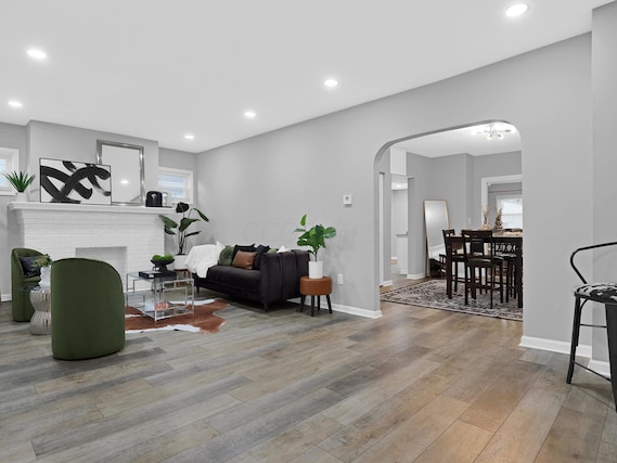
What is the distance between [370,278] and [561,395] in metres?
2.35

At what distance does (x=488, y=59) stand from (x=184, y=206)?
5342 mm

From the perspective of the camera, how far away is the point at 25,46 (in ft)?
10.3

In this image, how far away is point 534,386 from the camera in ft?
7.82

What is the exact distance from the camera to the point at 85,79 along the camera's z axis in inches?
151

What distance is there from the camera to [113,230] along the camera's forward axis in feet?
19.5

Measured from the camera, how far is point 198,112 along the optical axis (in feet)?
16.2

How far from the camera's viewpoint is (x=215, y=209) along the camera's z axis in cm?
695

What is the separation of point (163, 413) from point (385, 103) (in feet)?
12.2

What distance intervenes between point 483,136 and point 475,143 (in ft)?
1.80

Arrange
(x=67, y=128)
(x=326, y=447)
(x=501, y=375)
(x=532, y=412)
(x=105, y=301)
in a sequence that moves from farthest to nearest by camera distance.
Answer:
1. (x=67, y=128)
2. (x=105, y=301)
3. (x=501, y=375)
4. (x=532, y=412)
5. (x=326, y=447)

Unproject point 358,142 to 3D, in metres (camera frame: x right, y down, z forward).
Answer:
(0.61, -1.09, 4.51)

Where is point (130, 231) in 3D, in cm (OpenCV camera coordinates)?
(-295, 0, 613)

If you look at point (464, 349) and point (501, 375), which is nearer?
point (501, 375)

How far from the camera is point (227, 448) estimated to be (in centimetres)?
173

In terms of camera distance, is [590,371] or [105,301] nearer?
[590,371]

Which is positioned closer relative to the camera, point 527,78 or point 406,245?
point 527,78

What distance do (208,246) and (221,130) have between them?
1.88 m

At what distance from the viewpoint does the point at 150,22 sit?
2.78 metres

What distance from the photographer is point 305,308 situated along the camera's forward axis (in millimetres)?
4879

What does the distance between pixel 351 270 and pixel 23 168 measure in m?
5.03

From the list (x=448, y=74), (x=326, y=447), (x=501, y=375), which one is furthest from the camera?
(x=448, y=74)

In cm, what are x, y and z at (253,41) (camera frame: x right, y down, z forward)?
(-46, -158, 306)
